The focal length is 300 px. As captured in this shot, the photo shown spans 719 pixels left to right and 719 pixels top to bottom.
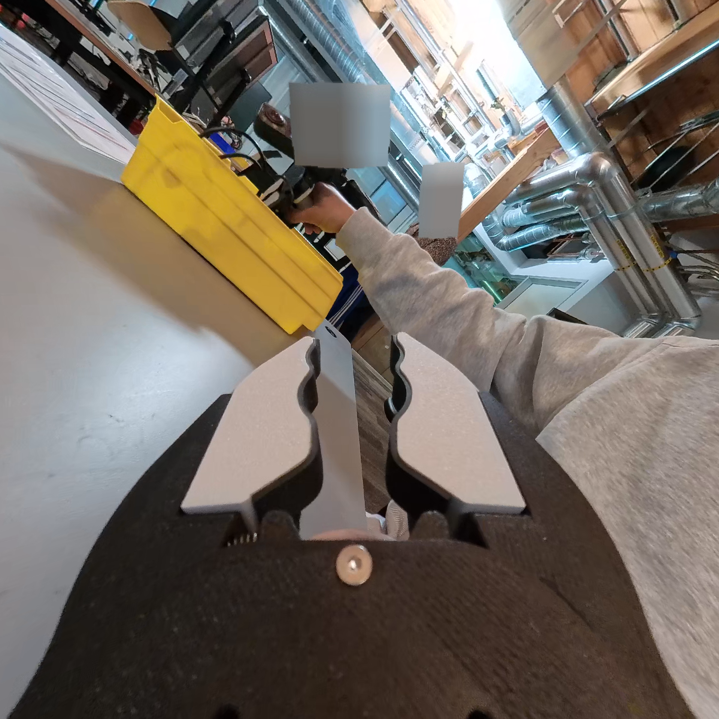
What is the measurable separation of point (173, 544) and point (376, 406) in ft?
10.493

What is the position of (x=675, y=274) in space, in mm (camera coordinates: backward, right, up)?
(-2303, 2414, 650)

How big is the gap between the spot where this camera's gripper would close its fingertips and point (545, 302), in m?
3.978

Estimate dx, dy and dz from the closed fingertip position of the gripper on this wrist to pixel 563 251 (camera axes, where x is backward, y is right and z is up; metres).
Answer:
(-3.477, 2.454, 1.288)

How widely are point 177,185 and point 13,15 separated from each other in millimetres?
4865

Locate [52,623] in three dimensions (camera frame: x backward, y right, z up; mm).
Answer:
(-83, -85, -73)

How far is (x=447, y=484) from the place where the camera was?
0.067 metres

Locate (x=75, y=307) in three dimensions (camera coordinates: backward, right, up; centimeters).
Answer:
(-17.0, -16.0, 2.9)

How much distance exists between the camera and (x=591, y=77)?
2487 millimetres

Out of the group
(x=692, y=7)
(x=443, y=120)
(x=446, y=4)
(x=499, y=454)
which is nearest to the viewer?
(x=499, y=454)

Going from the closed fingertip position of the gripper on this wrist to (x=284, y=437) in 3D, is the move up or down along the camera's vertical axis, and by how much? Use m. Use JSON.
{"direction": "down", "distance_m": 0.029}

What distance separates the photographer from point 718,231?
2434 millimetres

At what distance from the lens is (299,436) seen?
0.079 meters

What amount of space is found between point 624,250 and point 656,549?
10.194 feet

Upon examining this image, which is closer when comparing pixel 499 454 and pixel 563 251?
pixel 499 454

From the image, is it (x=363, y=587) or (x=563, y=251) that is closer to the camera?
(x=363, y=587)

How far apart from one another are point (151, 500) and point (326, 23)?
239.12 inches

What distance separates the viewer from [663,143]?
2552mm

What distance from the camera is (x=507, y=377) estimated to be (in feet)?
1.338

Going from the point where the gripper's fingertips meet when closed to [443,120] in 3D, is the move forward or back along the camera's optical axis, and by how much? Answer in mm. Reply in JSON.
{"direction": "forward", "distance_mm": 4016}

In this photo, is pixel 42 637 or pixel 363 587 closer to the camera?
pixel 363 587

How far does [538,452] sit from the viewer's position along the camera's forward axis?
0.075 meters

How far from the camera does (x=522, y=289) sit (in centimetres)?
393.8

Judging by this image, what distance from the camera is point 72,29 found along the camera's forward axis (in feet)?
5.160

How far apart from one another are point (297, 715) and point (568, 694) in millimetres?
34

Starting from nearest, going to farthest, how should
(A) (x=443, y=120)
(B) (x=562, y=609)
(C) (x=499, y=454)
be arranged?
(B) (x=562, y=609)
(C) (x=499, y=454)
(A) (x=443, y=120)

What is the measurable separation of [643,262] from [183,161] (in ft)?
10.385
